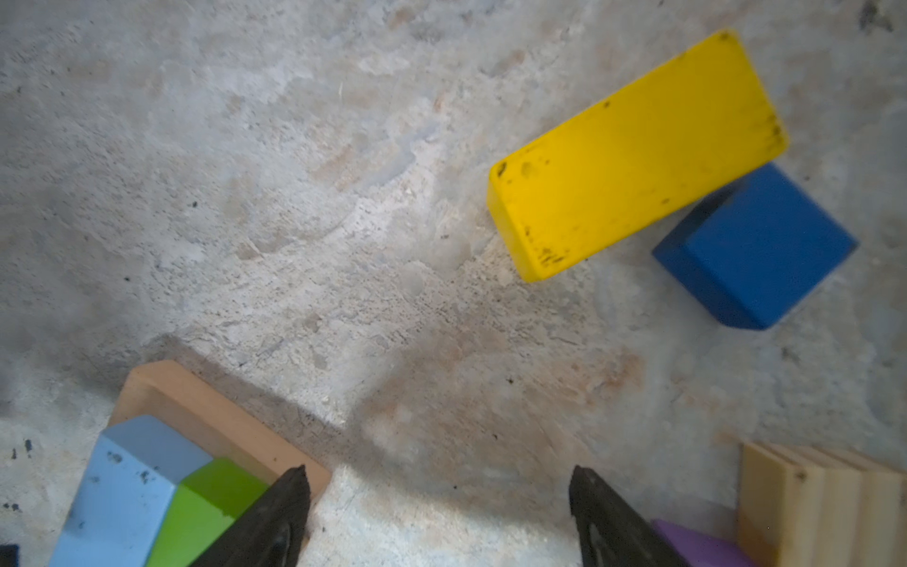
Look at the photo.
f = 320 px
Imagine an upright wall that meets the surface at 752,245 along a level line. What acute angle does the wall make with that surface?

89 deg

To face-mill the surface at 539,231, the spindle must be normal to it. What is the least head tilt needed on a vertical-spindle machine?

1 deg

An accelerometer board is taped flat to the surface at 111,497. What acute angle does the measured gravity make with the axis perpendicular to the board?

0 deg

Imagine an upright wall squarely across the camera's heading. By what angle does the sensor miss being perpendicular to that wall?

5 deg

